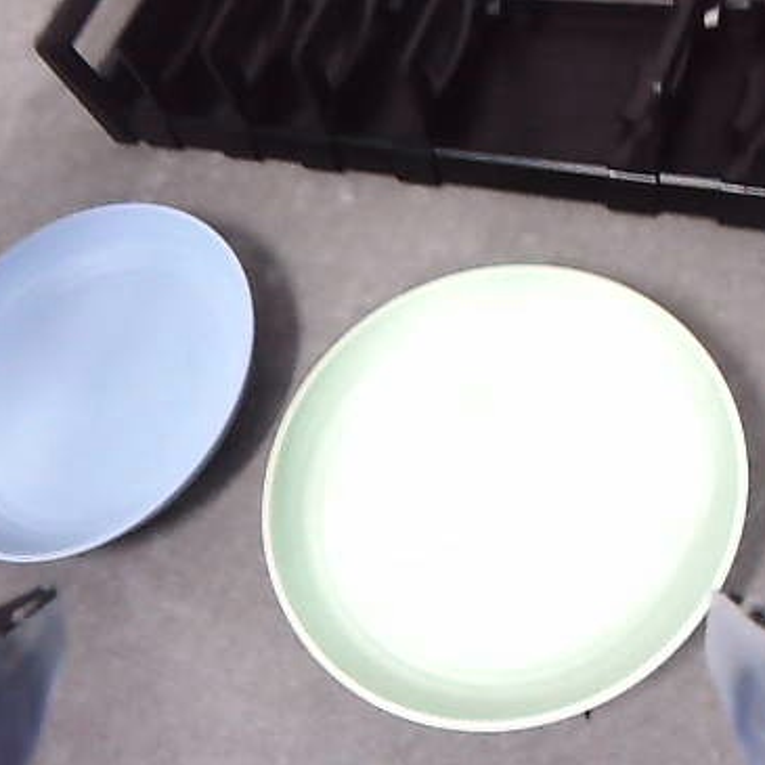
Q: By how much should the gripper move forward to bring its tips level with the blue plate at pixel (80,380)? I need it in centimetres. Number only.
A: 35.9
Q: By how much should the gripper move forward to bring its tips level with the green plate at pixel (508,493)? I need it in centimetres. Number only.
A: 25.2
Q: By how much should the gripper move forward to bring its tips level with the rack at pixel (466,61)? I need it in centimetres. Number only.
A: 41.4
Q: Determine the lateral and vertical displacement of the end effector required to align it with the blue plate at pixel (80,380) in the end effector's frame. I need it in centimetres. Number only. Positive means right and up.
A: -17.2, -8.3
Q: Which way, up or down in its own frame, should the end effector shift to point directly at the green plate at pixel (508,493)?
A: down
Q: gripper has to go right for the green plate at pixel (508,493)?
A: yes
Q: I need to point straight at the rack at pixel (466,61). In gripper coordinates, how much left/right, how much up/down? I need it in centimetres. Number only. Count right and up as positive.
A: +3.1, +7.3
